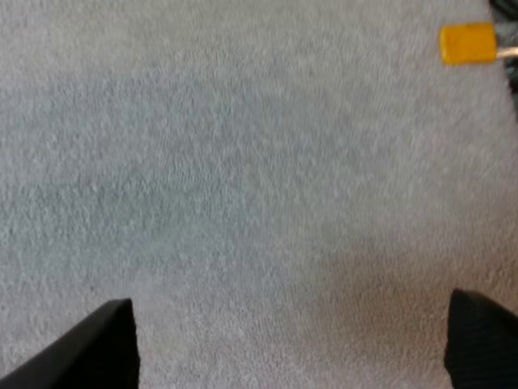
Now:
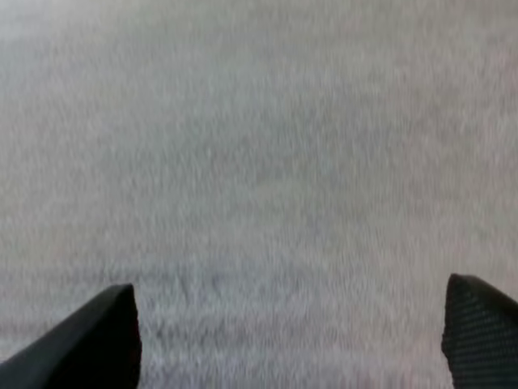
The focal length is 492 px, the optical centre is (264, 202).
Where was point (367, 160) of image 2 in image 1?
[275, 188]
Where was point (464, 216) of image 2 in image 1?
[377, 258]
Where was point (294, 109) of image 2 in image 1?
[188, 115]
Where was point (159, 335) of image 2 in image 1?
out of view
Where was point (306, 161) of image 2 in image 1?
[209, 190]
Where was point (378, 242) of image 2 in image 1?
[293, 293]
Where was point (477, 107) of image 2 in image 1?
[390, 113]
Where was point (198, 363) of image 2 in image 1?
out of view
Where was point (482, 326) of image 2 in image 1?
on the gripper
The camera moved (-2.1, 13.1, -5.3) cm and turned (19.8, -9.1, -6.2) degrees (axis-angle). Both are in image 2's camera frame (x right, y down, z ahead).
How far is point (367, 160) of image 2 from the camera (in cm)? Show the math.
In image 1: (275, 188)
Lens distortion: small
With the camera's turn undone = (275, 188) rotated by (-19.8, 9.1, 6.2) degrees = (349, 371)
Disparity in y = 371 - 160 = 211 px
Pixels from centre = 371 - 202 = 169 px
Depth = (focal length · move down - pixels from centre · move ahead) / disparity = (492 · 13.1 - 169 · (-5.3)) / 211 = (6445.2 - (-895.7)) / 211 = 7340.9 / 211 = 34.8 cm
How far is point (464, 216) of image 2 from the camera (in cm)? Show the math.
In image 1: (377, 258)
Lens distortion: small
With the camera's turn undone = (377, 258) rotated by (-19.8, 9.1, 6.2) degrees = (464, 473)
Disparity in y = 473 - 216 = 257 px
Pixels from centre = 473 - 202 = 271 px
Depth = (focal length · move down - pixels from centre · move ahead) / disparity = (492 · 13.1 - 271 · (-5.3)) / 257 = (6445.2 - (-1436.3)) / 257 = 7881.5 / 257 = 30.7 cm
